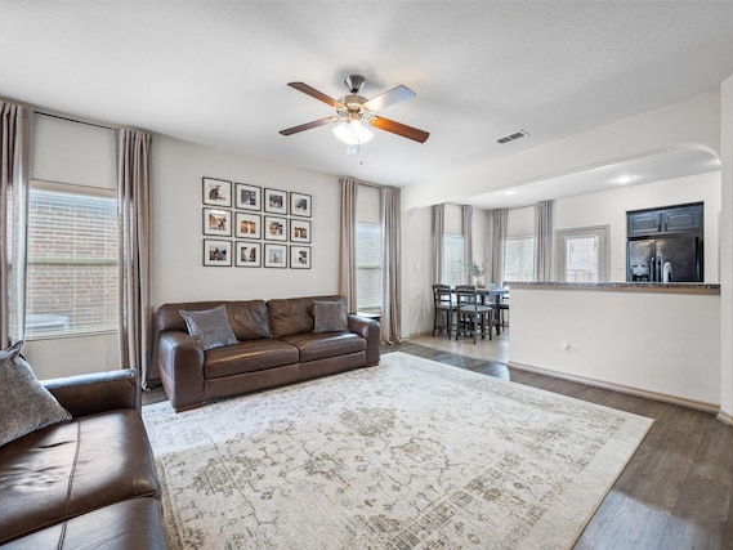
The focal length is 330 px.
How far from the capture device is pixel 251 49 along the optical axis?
2222 mm

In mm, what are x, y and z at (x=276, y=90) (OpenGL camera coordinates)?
(-732, 1510, -2711)

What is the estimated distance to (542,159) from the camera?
3.73m

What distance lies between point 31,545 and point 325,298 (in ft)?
12.4

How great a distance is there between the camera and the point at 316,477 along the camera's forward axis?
1.88m

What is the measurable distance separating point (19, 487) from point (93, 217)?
9.88 feet

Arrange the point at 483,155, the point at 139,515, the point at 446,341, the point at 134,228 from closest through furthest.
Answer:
1. the point at 139,515
2. the point at 134,228
3. the point at 483,155
4. the point at 446,341

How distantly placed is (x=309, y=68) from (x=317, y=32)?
380 mm

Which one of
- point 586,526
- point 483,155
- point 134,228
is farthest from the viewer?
point 483,155

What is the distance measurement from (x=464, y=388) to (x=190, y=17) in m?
3.57

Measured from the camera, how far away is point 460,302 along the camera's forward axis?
588 centimetres

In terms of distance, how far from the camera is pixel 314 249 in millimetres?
4897

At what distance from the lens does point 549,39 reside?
204 centimetres

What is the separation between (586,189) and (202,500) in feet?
22.7

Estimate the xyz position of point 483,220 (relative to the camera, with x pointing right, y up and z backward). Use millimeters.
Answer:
(2848, 1305, -7779)

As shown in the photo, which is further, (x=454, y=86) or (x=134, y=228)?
(x=134, y=228)

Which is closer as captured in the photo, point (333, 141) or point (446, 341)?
point (333, 141)

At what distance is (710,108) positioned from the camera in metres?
2.61

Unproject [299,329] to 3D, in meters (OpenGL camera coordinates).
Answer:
(-0.84, -0.69, -4.19)

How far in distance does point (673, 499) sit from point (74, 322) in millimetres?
4766

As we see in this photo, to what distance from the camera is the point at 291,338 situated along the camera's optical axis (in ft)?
12.8

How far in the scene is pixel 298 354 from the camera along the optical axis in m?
3.47

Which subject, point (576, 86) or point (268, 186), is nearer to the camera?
point (576, 86)
